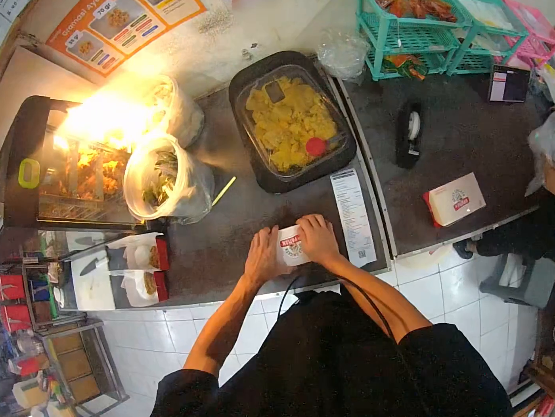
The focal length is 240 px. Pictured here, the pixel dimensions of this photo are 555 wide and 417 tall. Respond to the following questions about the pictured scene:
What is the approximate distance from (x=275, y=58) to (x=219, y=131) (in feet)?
1.11

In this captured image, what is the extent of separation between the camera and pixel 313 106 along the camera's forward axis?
27.92 inches

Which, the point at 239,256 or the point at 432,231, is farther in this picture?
the point at 239,256

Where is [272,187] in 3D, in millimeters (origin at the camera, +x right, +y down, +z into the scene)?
(-16, -67, 763)

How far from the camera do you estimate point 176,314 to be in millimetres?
1714

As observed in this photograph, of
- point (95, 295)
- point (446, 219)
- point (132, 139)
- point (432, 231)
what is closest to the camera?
point (446, 219)

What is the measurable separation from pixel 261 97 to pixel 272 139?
0.16 metres

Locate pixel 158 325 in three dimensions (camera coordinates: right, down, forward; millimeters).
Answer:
(-1047, 1005, 1755)

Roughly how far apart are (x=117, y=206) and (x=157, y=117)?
1.242ft

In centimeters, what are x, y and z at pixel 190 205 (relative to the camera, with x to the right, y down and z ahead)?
(-27.9, -1.0, 75.1)

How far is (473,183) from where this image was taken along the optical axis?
547 millimetres

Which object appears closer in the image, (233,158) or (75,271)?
(233,158)

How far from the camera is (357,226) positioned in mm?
675

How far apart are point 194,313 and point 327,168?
5.069 feet

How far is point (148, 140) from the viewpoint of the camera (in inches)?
27.59

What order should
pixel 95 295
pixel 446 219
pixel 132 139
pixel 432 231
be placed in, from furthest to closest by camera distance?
pixel 95 295, pixel 132 139, pixel 432 231, pixel 446 219

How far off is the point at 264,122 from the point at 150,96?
405 mm

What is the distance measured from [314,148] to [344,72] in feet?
0.86

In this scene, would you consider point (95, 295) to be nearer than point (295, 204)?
No

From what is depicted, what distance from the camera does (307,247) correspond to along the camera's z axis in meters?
0.62

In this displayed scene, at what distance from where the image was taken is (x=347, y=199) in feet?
2.25

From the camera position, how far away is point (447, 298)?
1.21 m

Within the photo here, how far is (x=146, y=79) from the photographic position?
0.65 metres
